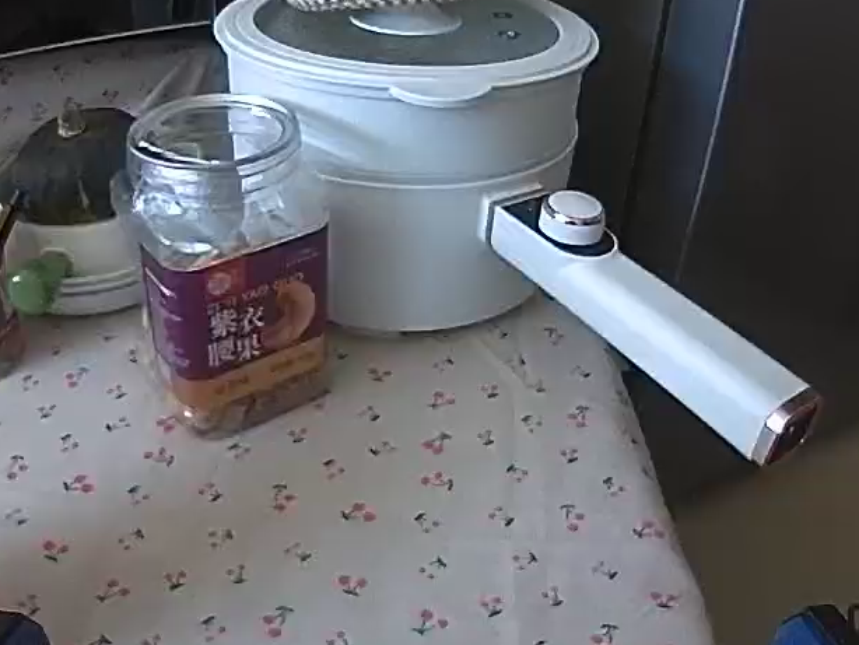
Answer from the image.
Where in 3D space is the holder stand jars, relative to the camera? Use the camera axes x right, y down, z forward and give the answer in cm.
-8.7, -5.2, 39.9
